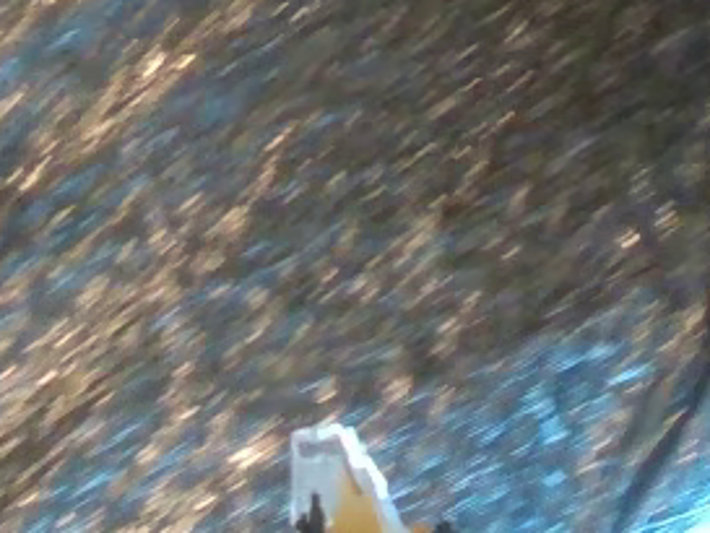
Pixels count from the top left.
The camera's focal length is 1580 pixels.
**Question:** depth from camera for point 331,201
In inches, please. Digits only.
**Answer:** 10.1

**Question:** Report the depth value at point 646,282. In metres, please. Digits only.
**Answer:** 0.289

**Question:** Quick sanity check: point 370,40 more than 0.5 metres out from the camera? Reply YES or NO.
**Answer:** NO.

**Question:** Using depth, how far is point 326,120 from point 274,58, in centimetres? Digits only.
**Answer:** 1.3

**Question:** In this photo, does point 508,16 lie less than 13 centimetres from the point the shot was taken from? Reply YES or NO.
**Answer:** NO.

